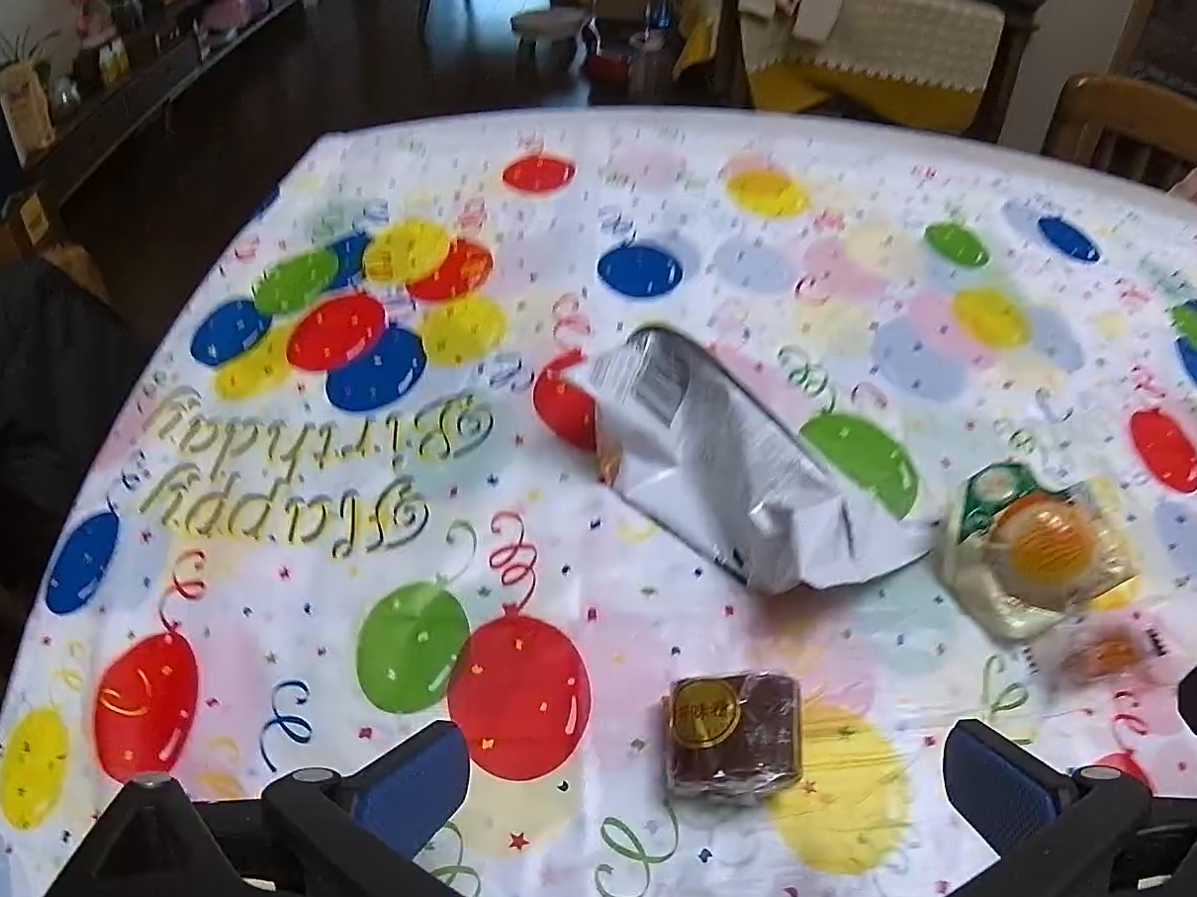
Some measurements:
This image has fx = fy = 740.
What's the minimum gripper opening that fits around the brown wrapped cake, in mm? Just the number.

37

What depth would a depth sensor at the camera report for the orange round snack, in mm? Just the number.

223

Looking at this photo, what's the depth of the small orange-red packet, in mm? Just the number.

229

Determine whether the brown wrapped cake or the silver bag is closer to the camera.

brown wrapped cake

